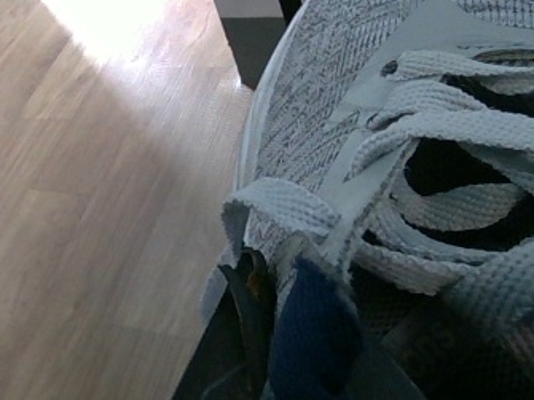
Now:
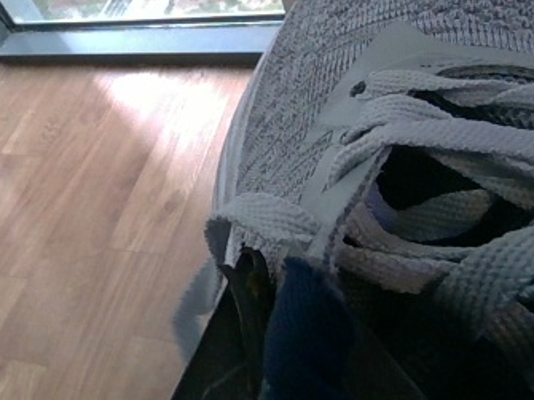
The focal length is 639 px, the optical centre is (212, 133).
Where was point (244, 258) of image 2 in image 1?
on the gripper
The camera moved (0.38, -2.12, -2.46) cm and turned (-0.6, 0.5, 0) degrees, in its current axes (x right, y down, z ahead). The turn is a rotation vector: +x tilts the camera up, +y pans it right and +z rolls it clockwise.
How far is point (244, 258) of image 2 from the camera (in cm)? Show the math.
Match in image 1: it moves with the camera, so can't triangulate
Estimated depth ≈ 8.3 cm
